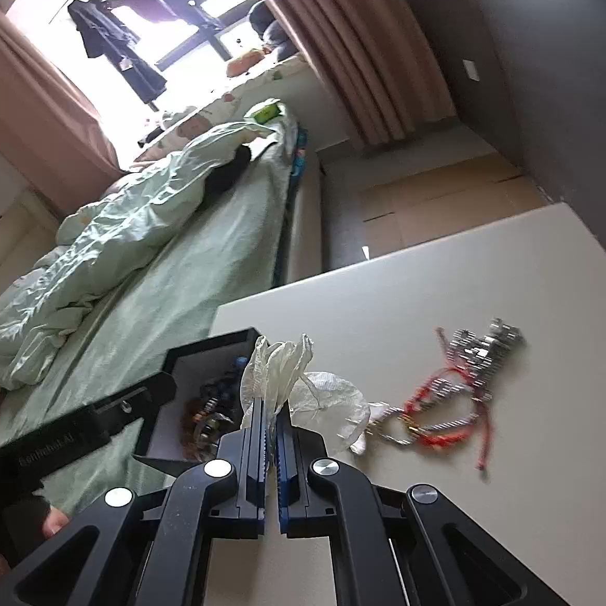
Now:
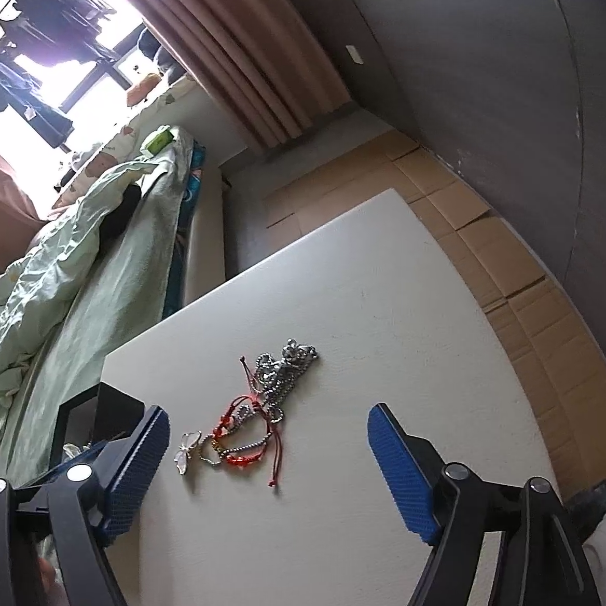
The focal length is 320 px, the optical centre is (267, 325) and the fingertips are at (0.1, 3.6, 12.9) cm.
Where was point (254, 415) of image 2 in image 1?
[457, 391]
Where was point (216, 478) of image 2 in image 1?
[401, 459]
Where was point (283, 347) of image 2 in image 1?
[490, 324]
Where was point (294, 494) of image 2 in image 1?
[504, 478]
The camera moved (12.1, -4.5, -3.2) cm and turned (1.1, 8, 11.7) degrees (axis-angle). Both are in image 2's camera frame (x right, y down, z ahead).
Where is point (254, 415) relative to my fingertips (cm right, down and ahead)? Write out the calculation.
In image 1: (457, 391)
Lens distortion: too large to triangulate
Depth ≈ 24.1 cm
Right of the camera = (x - centre x) × depth / focal length = (254 - 267) × 24.1 / 320 = -1.0 cm
Down from the camera = (y - centre y) × depth / focal length = (415 - 325) × 24.1 / 320 = 6.8 cm
Offset = (right, down, depth) - fingertips = (-1.0, 6.8, 24.1) - (0.1, 3.6, 12.9) = (-1.1, 3.2, 11.2) cm
Between the fingers? no
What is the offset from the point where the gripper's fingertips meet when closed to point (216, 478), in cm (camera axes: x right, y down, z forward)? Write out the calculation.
In image 1: (401, 459)
Lens distortion: too large to triangulate
Depth ≈ 22.9 cm
Right of the camera ≈ -4.0 cm
Down from the camera ≈ 12.0 cm
Offset = (right, down, depth) - fingertips = (-4.0, 12.0, 22.9) - (0.1, 3.6, 12.9) = (-4.1, 8.4, 10.0) cm
Between the fingers? no
